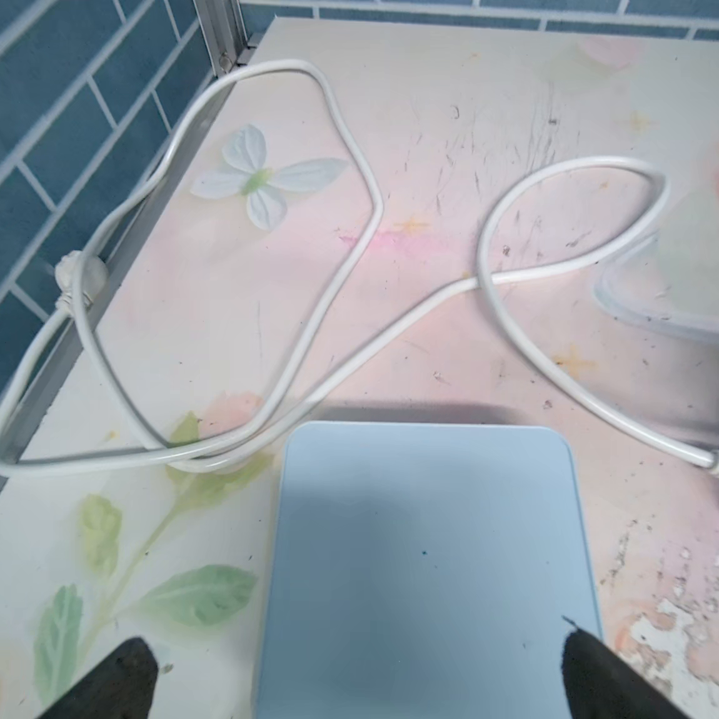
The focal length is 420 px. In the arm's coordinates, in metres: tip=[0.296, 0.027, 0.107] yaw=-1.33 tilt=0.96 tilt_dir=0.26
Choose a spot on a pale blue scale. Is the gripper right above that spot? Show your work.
Pale blue scale: at (425, 552)
Where the gripper would land: (362, 639)
Gap right in the image: about 0.025 m
Gap up in the image: about 0.029 m
Image right, in the arm's axes = (cos(yaw), sin(yaw)) = (cos(-1.33), sin(-1.33)) = (0.238, -0.971)
Image up, in the arm's axes = (-sin(yaw), cos(yaw)) = (0.971, 0.238)
Move = gap right * image right + gap up * image up = 0.025 * (0.238, -0.971) + 0.029 * (0.971, 0.238) = (0.034, -0.017) m
Goal = tip + move = (0.296, 0.027) + (0.034, -0.017) = (0.330, 0.010) m
Length of the move = sqrt(0.034^2 + (-0.017)^2) = 0.038 m
Lined up (within 0.02 m)? 0.038 >= 0.02, so no
